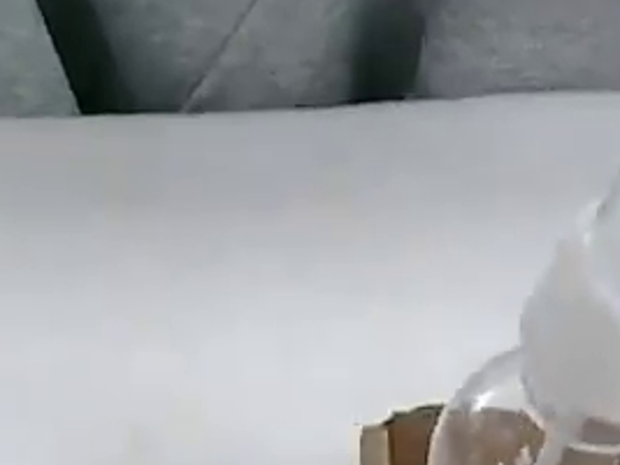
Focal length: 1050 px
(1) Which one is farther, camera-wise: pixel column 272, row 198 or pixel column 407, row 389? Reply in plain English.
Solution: Of pixel column 272, row 198 and pixel column 407, row 389, the one sitting further away is pixel column 272, row 198.
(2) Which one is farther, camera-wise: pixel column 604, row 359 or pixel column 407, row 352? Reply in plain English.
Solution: Of pixel column 604, row 359 and pixel column 407, row 352, the one sitting further away is pixel column 407, row 352.
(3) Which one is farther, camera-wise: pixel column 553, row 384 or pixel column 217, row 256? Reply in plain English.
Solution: Of pixel column 553, row 384 and pixel column 217, row 256, the one sitting further away is pixel column 217, row 256.
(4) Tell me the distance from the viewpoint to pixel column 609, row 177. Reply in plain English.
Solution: The range from the camera to pixel column 609, row 177 is 323 mm.
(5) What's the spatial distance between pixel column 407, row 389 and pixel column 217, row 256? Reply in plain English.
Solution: A string stretched from pixel column 407, row 389 to pixel column 217, row 256 would measure 72 mm.
